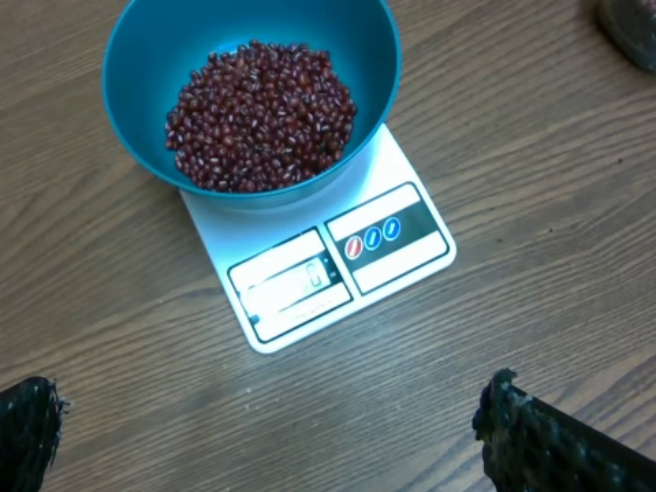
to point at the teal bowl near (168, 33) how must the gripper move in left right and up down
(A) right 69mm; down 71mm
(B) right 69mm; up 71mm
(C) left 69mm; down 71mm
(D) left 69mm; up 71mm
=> D
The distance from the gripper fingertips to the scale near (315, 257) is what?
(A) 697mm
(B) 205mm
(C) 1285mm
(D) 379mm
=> B
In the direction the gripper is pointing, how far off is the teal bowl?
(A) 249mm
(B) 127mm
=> A
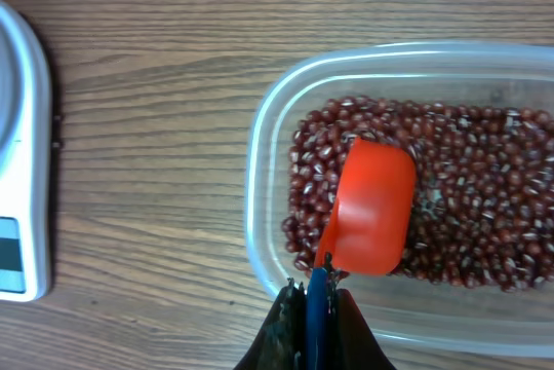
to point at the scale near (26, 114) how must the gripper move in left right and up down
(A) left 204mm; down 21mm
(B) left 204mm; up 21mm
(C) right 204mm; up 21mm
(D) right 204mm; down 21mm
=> B
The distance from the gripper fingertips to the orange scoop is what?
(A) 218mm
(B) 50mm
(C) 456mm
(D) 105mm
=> B
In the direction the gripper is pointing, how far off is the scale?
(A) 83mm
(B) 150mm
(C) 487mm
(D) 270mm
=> B
